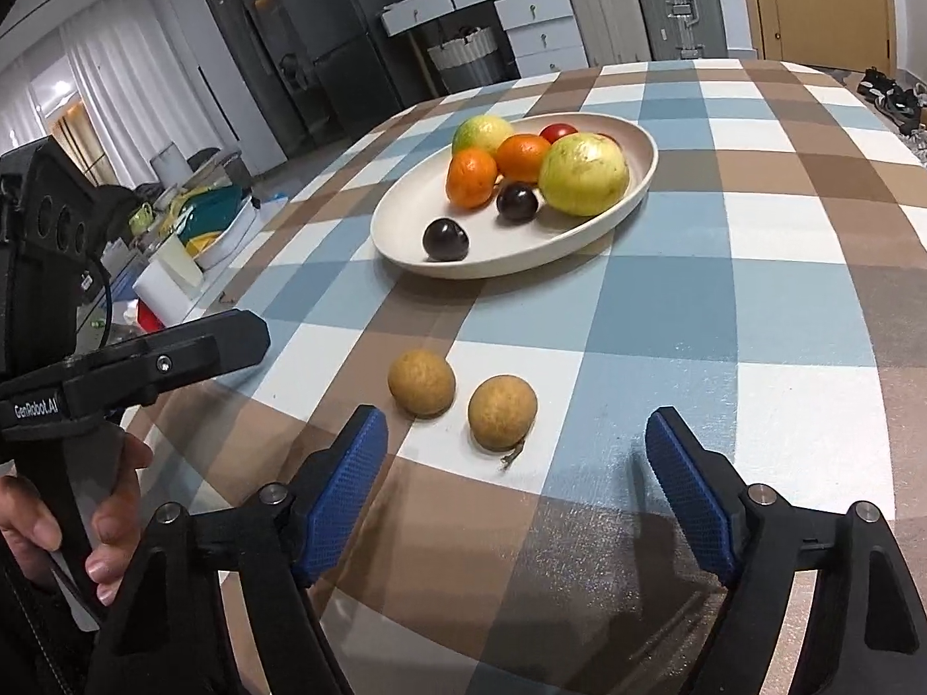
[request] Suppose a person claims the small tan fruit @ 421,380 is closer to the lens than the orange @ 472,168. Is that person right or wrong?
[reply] right
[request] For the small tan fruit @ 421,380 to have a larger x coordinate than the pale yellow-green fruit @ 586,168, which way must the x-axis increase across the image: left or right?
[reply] left
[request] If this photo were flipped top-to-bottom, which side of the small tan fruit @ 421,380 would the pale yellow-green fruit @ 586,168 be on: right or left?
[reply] right
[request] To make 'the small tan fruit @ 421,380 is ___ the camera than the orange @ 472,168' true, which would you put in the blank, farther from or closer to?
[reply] closer to
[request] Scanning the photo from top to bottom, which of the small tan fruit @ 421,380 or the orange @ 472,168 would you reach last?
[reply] the small tan fruit
